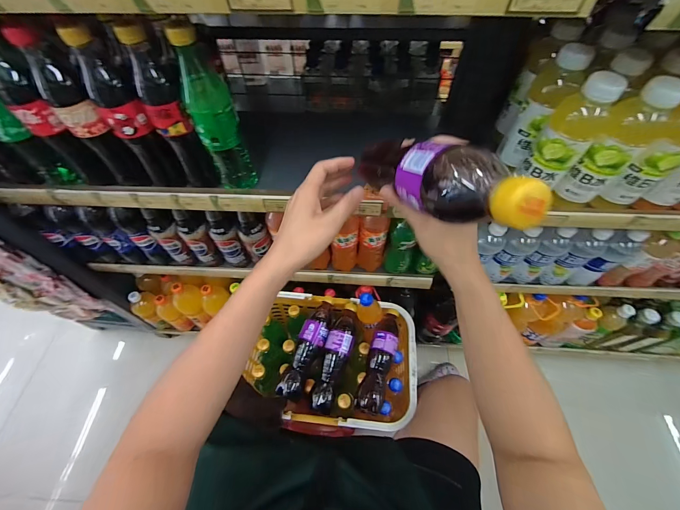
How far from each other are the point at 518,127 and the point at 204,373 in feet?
1.829

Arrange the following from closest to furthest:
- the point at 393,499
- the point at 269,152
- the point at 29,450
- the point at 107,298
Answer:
the point at 393,499, the point at 269,152, the point at 107,298, the point at 29,450

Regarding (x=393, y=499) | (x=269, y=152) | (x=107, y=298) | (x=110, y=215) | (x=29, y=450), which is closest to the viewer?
(x=393, y=499)

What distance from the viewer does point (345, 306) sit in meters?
0.732

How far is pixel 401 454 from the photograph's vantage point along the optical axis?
1.833 ft

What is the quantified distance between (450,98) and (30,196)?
0.845m

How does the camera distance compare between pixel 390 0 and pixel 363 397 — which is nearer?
pixel 390 0

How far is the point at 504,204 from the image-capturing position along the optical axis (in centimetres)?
17.7

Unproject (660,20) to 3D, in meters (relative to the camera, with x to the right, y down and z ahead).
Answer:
(0.294, -0.216, 0.277)

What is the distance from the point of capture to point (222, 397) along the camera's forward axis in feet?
0.999

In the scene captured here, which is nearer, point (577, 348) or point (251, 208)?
point (251, 208)

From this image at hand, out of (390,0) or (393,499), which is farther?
(393,499)

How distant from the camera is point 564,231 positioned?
59.2cm

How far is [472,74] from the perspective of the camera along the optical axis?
0.576 meters

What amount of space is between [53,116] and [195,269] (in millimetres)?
417

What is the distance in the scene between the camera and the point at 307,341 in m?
0.673

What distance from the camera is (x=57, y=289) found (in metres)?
0.686

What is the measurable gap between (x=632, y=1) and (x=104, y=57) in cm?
68.5

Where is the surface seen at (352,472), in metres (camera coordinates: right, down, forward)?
(0.022, 0.389, 0.531)

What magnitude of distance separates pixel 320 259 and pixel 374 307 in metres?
0.178

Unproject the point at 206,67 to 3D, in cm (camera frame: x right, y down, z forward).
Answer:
(-17.3, -24.2, 38.4)

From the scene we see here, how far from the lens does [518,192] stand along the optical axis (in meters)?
0.170

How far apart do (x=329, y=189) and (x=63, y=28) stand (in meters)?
0.352
